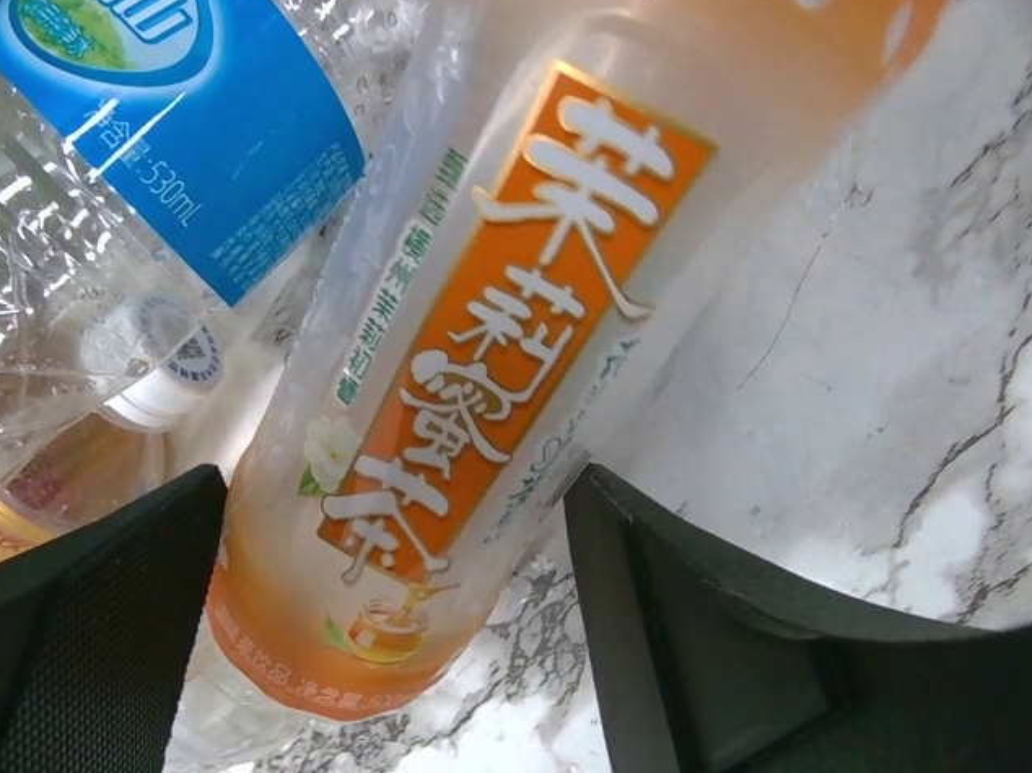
[request] If the gripper always grabs whichever remaining object is closest to the camera, would it grab the bottle at (611, 117) earlier than the white cap at (160, 399)?
[reply] yes
[request] Does dragging the white cap at (160, 399) rightward take it away from the middle of the image?
[reply] no
[request] Putting the bottle at (611, 117) and the white cap at (160, 399) in a lunchbox without changing their sideways order in the image, on which side does the bottle at (611, 117) end up: right or left?
[reply] right
